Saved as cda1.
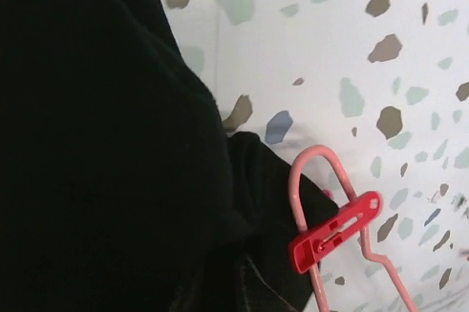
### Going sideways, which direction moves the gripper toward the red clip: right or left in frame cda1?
right

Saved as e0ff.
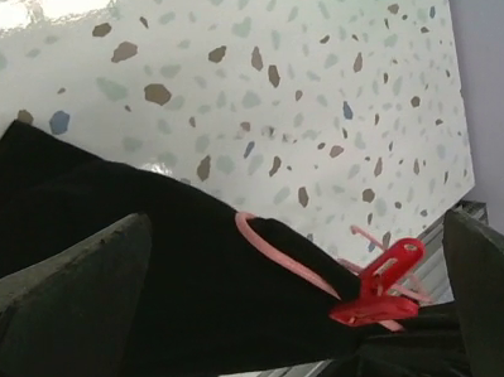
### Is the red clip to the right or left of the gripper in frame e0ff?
right

